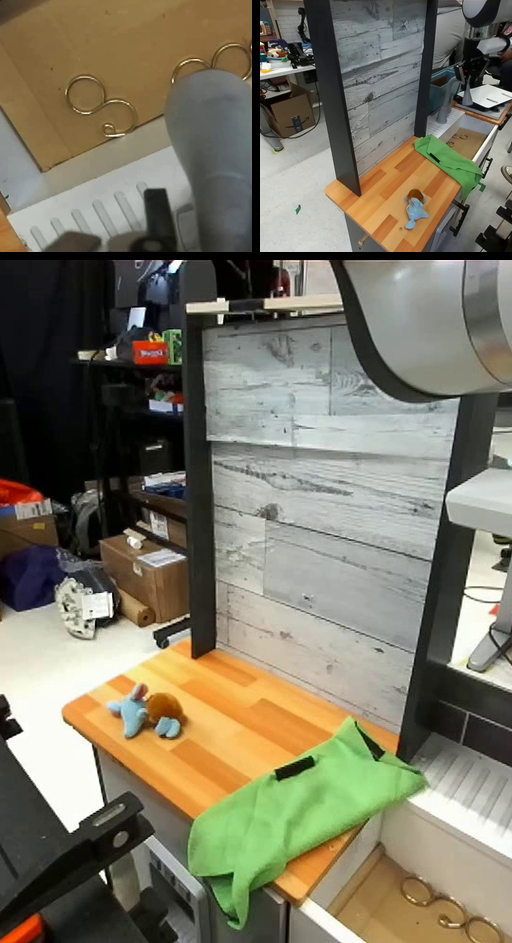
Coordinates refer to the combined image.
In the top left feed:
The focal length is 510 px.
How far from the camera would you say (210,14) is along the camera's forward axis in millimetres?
438

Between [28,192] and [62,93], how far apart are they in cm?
9.6

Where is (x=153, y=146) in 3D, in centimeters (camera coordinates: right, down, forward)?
(2.1, 1.7, 39.7)

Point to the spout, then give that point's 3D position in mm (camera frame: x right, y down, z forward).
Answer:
(218, 125), at (35, 0, 192)

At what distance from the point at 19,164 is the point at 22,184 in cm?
2.0

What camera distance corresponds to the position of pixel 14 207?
1.403 ft

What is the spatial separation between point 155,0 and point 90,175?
0.156 metres

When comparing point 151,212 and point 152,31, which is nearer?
point 151,212

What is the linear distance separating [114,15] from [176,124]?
25.5cm

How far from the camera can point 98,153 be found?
18.40 inches

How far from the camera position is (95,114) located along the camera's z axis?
0.480 metres

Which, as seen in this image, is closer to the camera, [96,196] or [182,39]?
[96,196]

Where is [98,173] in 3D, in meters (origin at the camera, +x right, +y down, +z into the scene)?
(-0.022, 0.038, 0.405)

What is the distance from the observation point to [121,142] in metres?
0.464

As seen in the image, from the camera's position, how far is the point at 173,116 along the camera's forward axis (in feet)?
0.689

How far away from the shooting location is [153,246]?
12.3 centimetres

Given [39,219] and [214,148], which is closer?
[214,148]

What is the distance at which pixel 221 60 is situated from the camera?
0.454m
